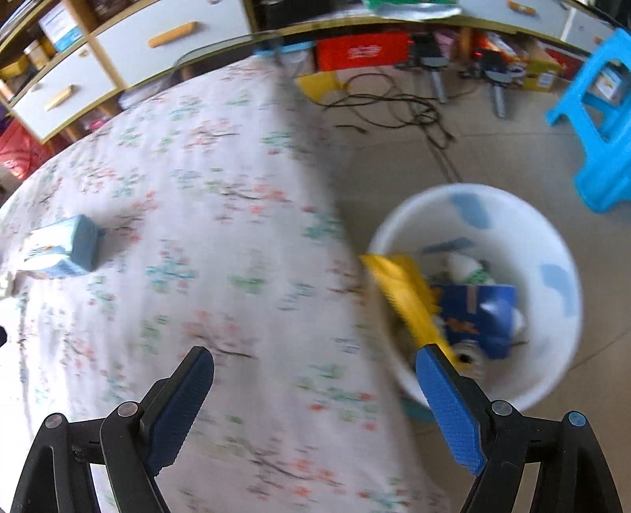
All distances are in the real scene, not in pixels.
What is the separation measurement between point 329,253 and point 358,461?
5.49 inches

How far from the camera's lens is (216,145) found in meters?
0.23

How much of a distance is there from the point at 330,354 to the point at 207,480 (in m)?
0.13

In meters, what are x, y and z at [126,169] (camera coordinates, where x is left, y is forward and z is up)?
(0.211, 0.242, 0.107)

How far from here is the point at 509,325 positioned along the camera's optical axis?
22.4 cm

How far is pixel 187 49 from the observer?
1.584 ft

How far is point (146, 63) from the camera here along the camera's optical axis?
0.48 metres

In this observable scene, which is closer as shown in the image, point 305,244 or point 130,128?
point 305,244

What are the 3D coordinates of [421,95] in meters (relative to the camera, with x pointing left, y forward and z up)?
(-0.290, 0.618, 0.470)

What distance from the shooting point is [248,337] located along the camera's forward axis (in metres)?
0.17

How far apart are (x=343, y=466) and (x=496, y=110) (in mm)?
848

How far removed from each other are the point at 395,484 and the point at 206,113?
365mm

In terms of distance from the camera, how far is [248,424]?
157 millimetres

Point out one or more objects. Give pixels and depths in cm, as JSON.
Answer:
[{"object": "red box", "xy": [361, 51], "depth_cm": 61.4}]

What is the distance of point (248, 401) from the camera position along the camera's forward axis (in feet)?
0.53

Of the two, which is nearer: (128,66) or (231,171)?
(231,171)

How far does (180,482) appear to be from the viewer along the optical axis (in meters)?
0.14

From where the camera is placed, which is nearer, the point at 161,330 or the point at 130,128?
the point at 161,330
